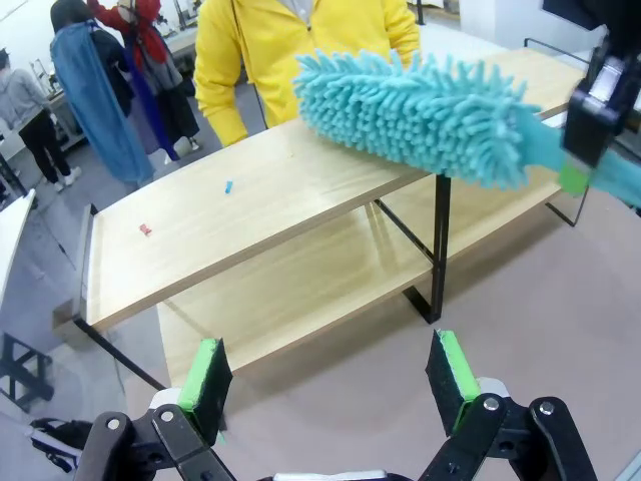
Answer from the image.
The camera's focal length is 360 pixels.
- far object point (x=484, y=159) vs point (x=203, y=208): point (x=203, y=208)
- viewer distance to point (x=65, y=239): 234.3 cm
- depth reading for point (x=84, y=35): 160.1 cm
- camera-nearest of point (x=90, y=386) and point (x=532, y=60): point (x=532, y=60)
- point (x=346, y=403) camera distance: 54.3 cm
